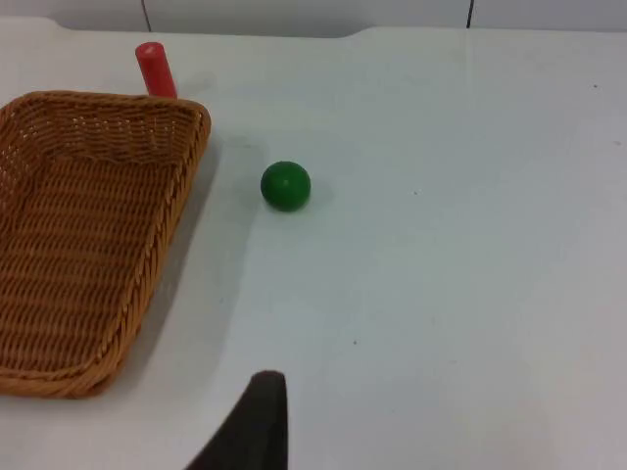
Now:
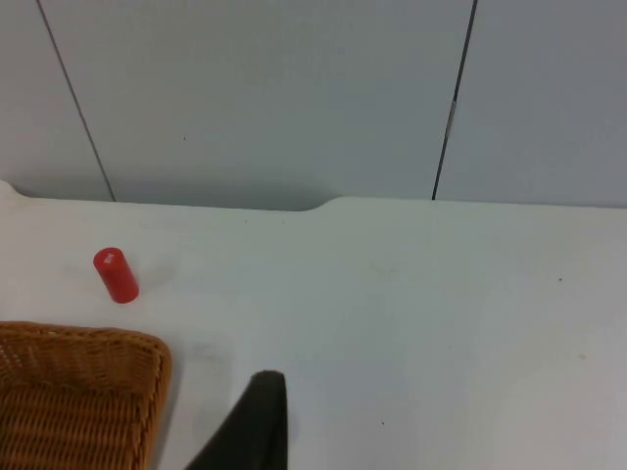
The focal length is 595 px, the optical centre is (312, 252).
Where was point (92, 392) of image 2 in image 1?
[133, 165]
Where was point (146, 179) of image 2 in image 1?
[184, 12]
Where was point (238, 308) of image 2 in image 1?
[273, 110]
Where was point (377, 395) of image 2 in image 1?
[410, 172]
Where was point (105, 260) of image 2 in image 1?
[146, 51]
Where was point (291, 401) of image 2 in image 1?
[325, 177]
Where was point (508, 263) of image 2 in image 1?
[544, 77]
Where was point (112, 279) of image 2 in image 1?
[152, 70]
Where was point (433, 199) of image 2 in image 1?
[467, 27]
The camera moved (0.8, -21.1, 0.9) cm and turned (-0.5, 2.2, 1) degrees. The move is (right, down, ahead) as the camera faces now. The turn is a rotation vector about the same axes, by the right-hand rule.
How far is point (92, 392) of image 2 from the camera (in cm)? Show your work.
Match in image 1: (133, 165)
Lens distortion: small
Corrected for the turn = (133, 165) rotated by (0.5, -2.2, -1) degrees = (106, 162)
Shift in y = 162 − 392 = -230 px
Pixels from centre = 162 − 252 = -90 px
Depth = (focal length × move down − pixels from centre × move ahead) ÷ shift = (595 × (-21.1) − (-90) × 0.9) ÷ (-230) = (-12554.5 − (-81)) ÷ (-230) = -12473.5 ÷ (-230) = 54.2 cm
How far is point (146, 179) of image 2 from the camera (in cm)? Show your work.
Match in image 1: (184, 12)
Lens distortion: small
Corrected for the turn = (184, 12) rotated by (0.5, -2.2, -1) degrees = (155, 6)
Shift in y = 6 − 179 = -173 px
Pixels from centre = 6 − 252 = -246 px
Depth = (focal length × move down − pixels from centre × move ahead) ÷ shift = (595 × (-21.1) − (-246) × 0.9) ÷ (-173) = (-12554.5 − (-221.4)) ÷ (-173) = -12333.1 ÷ (-173) = 71.3 cm
